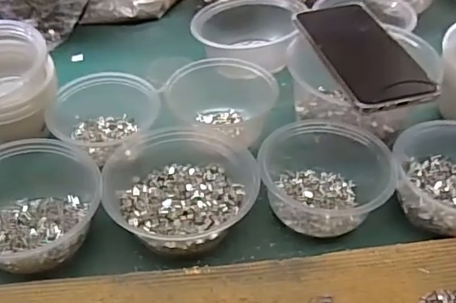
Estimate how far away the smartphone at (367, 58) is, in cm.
47.2
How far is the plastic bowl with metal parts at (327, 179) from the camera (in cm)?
44.8
